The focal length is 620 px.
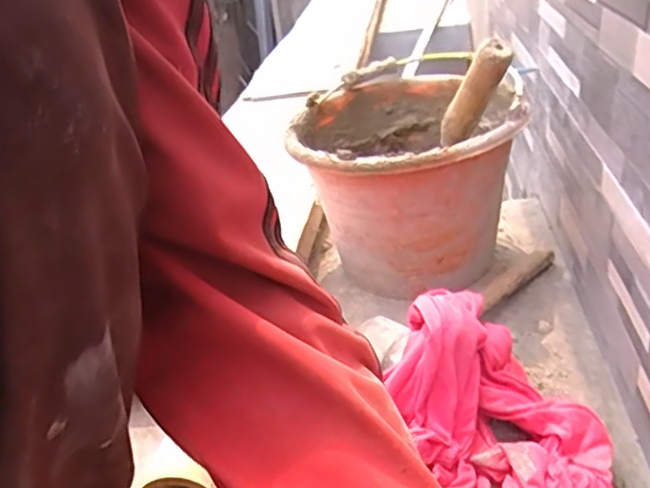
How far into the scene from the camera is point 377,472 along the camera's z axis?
271mm

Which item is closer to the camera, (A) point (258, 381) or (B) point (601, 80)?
(A) point (258, 381)

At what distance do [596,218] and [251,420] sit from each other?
1.452 ft

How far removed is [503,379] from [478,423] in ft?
0.144

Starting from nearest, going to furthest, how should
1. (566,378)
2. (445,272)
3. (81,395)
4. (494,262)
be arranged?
(81,395), (566,378), (445,272), (494,262)

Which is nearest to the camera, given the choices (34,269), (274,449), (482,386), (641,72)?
(34,269)

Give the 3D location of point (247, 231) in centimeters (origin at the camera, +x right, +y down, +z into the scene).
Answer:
(-3.6, -0.6, 29.2)

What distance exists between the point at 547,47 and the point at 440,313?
451 mm

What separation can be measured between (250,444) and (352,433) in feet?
0.154

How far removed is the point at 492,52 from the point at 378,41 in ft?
4.575

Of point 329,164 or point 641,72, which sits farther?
point 329,164

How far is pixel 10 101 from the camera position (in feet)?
0.484

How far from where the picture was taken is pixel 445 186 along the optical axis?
0.621 m

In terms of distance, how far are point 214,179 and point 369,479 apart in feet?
0.481

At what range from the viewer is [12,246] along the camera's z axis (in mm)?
160

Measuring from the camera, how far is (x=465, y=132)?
654 millimetres

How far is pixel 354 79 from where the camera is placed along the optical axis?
0.794 m

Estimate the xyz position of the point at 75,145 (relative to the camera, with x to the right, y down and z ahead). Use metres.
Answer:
(-0.066, -0.026, 0.166)

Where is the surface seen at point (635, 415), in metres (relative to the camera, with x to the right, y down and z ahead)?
(0.257, 0.142, 0.515)

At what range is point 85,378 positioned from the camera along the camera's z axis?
20.3 centimetres

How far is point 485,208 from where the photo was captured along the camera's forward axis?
0.672m

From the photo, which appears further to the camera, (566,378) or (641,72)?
(566,378)

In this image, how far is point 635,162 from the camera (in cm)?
48.0
